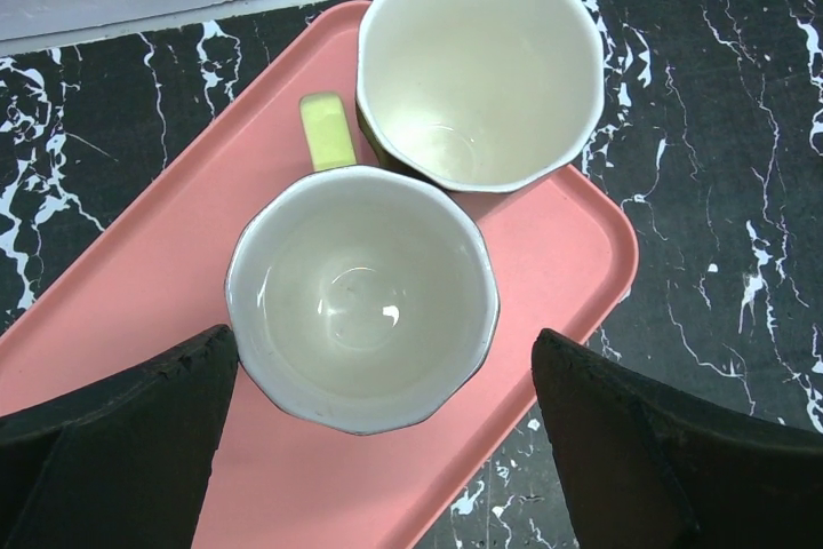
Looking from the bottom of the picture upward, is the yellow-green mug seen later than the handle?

no

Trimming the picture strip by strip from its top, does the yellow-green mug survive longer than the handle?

yes

